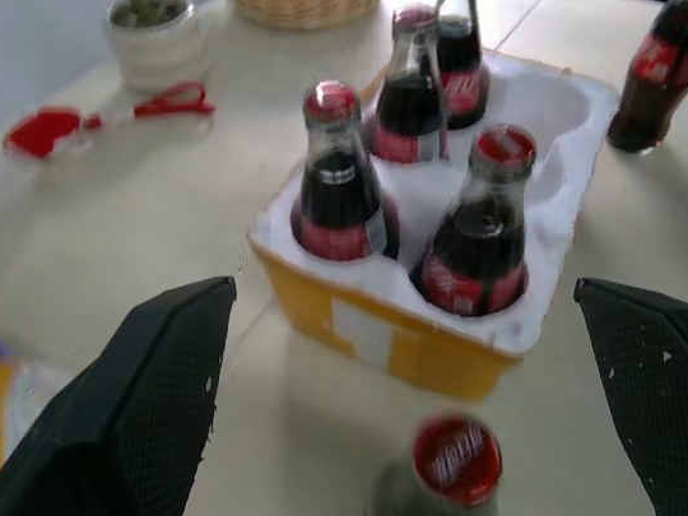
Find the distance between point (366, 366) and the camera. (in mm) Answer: The camera is separated from point (366, 366) by 342 mm.
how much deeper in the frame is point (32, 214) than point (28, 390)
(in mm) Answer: Point (32, 214) sits deeper in the scene than point (28, 390), by 180 mm.
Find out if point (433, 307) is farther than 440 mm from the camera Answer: no
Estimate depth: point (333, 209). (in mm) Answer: The depth of point (333, 209) is 264 mm.
